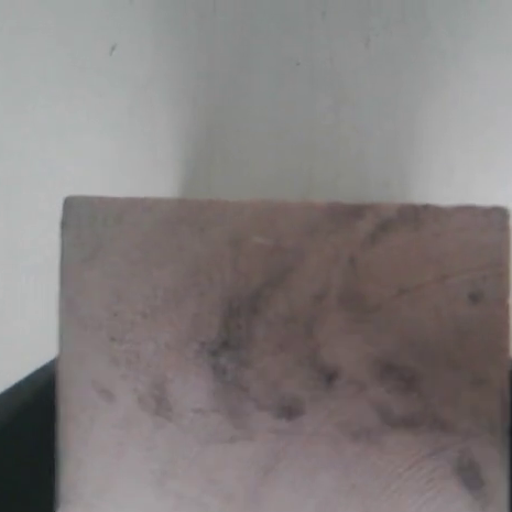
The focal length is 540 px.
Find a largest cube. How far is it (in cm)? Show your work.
Location: (286, 351)
Edges: (57, 362), (510, 362)
Size in pixels = 510 - 57 = 453 px
Real size: about 7.7 cm
Distance from the camera = focal length * real size / size in pixels = 540 * 7.7 / 453 = 9.2 cm
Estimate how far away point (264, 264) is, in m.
0.09
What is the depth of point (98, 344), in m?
0.09
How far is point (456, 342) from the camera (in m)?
0.10
